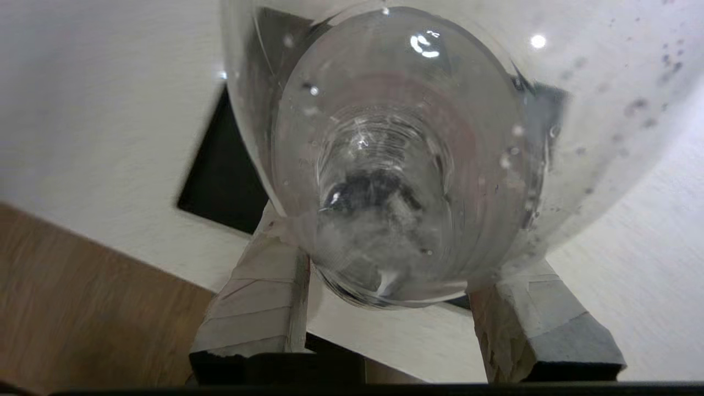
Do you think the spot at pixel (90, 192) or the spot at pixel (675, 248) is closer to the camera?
spot at pixel (675, 248)
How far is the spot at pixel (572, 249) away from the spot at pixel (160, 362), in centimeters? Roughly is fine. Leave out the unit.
131
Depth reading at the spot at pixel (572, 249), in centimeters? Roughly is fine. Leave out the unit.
35
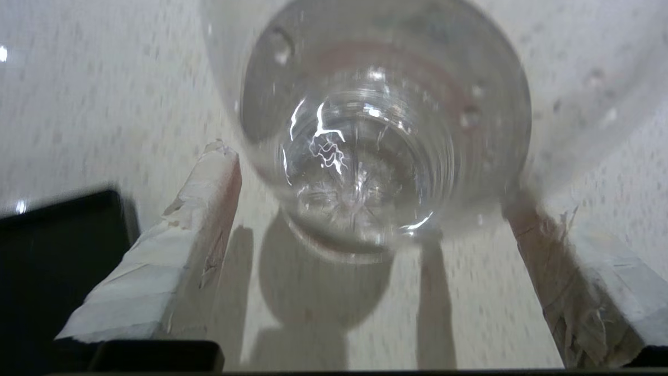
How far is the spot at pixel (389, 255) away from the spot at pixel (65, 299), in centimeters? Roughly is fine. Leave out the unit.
15
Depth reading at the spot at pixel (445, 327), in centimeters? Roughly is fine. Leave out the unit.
17
